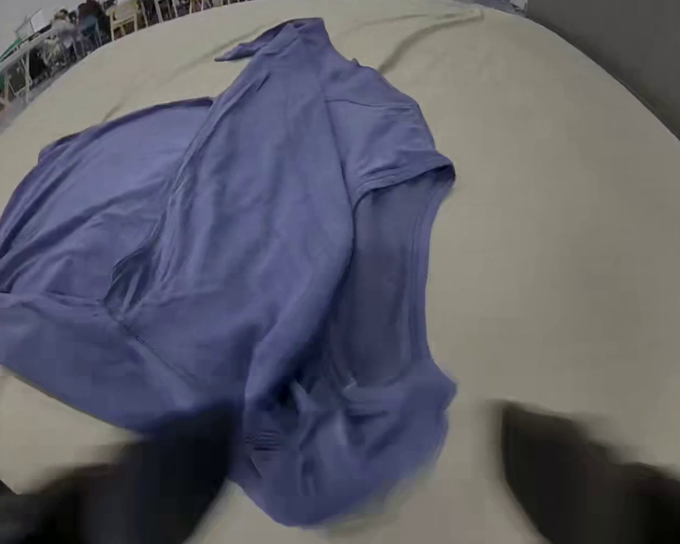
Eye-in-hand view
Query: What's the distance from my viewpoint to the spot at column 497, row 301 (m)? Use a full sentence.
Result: The spot at column 497, row 301 is at a depth of 0.175 meters.
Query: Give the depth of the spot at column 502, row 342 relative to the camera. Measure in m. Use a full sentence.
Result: The range from the camera to the spot at column 502, row 342 is 0.162 meters.
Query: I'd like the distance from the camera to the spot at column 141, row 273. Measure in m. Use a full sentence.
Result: By my estimate, the spot at column 141, row 273 is 0.201 meters from the camera.
